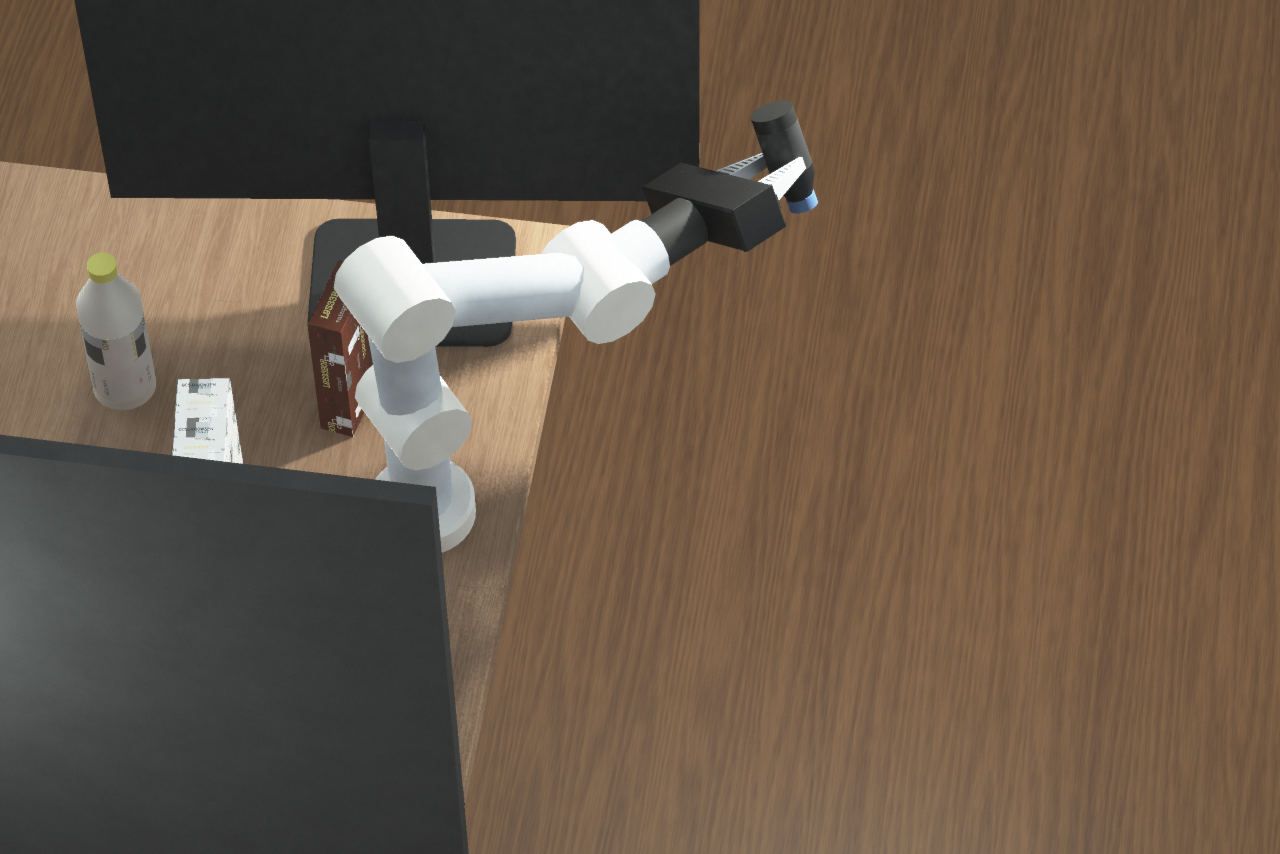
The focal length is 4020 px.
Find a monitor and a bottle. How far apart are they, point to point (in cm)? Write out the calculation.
Monitor: at (394, 109), depth ~ 411.6 cm
Bottle: at (785, 150), depth ~ 406.0 cm
Offset across the image ~ 40.1 cm
Depth offset = 411.6 - 406.0 = 5.6 cm
Total distance = sqrt(offset across the image**2 + depth offset**2) = sqrt(40.1**2 + 5.6**2) = 40.5 cm
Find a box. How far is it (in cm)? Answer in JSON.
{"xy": [337, 360], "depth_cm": 413.4}
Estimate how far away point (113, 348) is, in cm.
417.5
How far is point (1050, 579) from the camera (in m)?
5.204
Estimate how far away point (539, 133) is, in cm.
414.3
